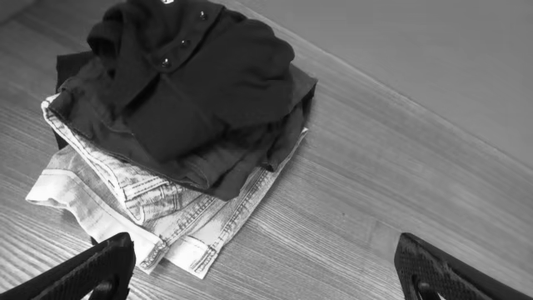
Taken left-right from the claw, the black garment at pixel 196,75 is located 7.6 cm left.
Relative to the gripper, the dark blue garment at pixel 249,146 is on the left.
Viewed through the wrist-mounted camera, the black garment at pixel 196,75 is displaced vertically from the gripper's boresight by 1.7 cm up.
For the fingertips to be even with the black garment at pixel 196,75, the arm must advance 22.6 cm.
